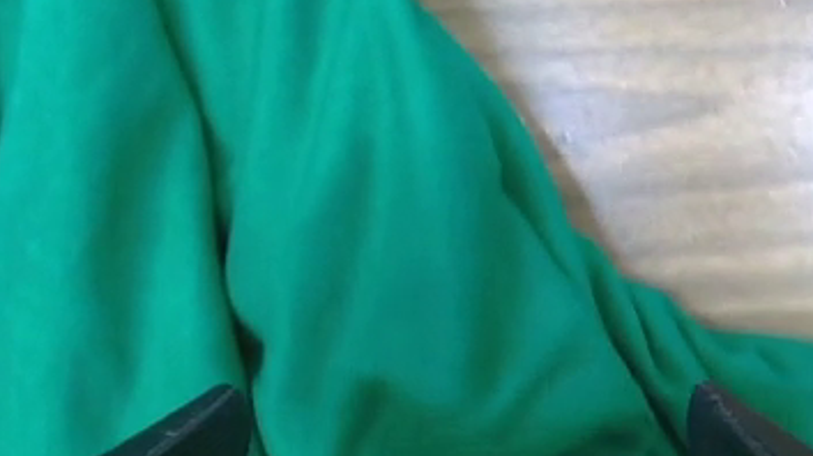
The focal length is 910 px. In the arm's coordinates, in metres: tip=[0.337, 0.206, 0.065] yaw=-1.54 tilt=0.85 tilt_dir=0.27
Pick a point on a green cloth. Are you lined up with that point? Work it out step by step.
Green cloth: pixel (120, 132)
Spot straight below the gripper: (494, 388)
Error right in the image: about -0.073 m
Error up in the image: about 0.050 m
Image right, in the arm's axes = (cos(yaw), sin(yaw)) = (cos(-1.54), sin(-1.54)) = (0.031, -1.000)
Image up, in the arm's axes = (-sin(yaw), cos(yaw)) = (1.000, 0.031)
Move = error right * image right + error up * image up = -0.073 * (0.031, -1.000) + 0.050 * (1.000, 0.031) = (0.048, 0.075) m
New position = tip + move = (0.337, 0.206) + (0.048, 0.075) = (0.385, 0.281) m
Distance to move = sqrt(0.048^2 + 0.075^2) = 0.089 m
Lined up (within 0.02 m)? 0.089 >= 0.02, so no
